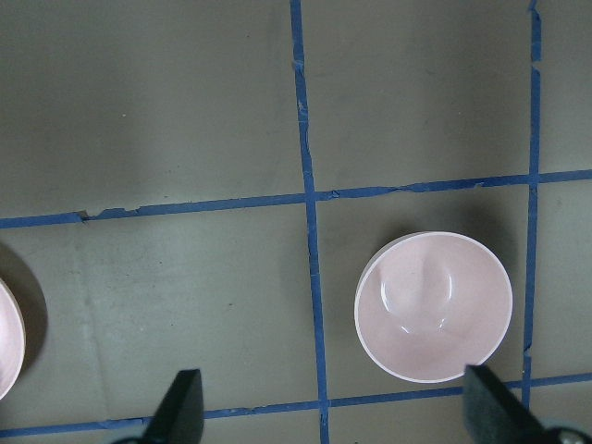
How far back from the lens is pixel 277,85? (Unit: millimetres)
around 419 millimetres
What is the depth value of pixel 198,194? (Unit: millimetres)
around 435 millimetres
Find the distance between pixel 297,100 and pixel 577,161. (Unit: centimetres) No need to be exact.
around 30 centimetres
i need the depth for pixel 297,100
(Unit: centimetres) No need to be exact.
around 42 centimetres
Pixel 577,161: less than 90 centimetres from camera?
yes
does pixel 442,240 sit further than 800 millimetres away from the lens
no
